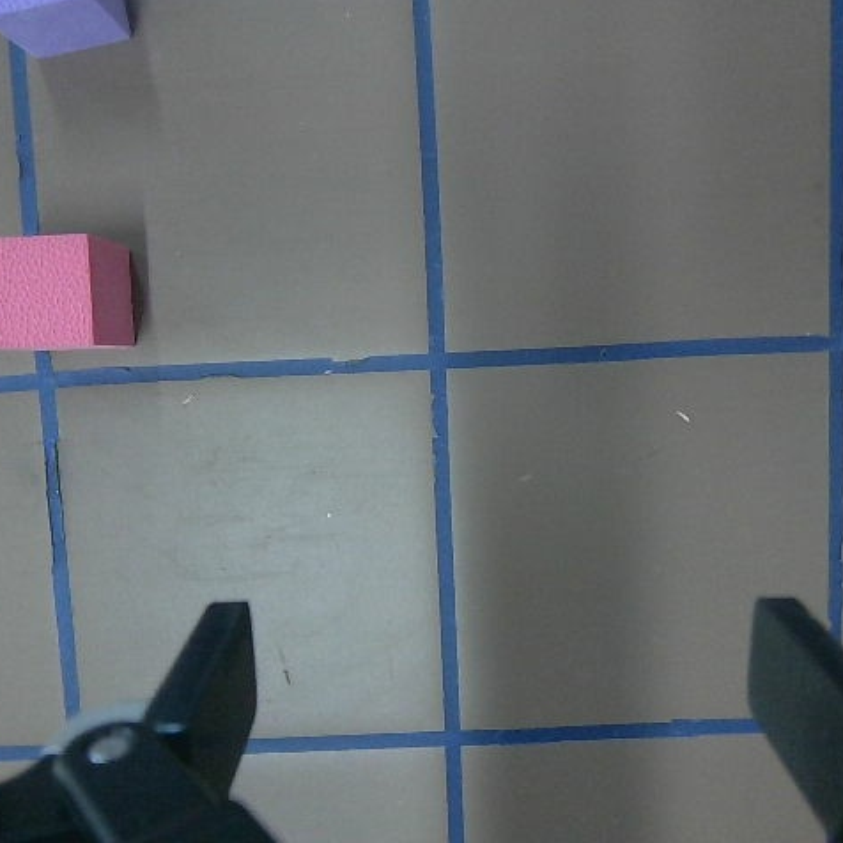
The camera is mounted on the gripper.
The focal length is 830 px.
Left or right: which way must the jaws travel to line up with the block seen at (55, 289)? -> Left
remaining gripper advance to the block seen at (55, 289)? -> Around 0.289 meters
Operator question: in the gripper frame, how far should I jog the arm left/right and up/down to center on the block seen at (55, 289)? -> Left 0.222 meters, up 0.046 meters
